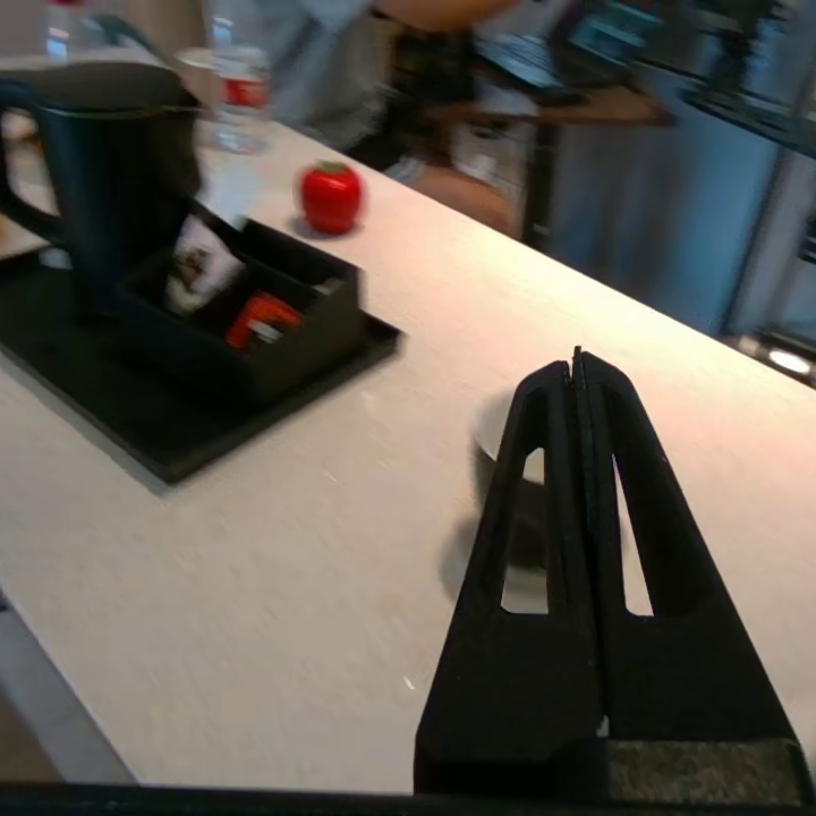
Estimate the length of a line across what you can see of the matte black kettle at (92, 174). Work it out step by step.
Real size ≈ 20.6 cm
Edges: (83, 62), (105, 313)
Apparent size = √((105 − 83)² + (313 − 62)²) = 252 px
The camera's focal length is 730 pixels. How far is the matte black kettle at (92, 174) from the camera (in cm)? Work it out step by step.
Distance = focal length × real size / apparent size = 730 × 20.6 / 252 = 59.7 cm
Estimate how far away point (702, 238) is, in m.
1.83
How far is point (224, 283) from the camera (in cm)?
58.1
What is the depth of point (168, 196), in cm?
61.3
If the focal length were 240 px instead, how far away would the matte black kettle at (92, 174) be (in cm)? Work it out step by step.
Distance = focal length × real size / apparent size = 240 × 20.6 / 252 = 19.6 cm
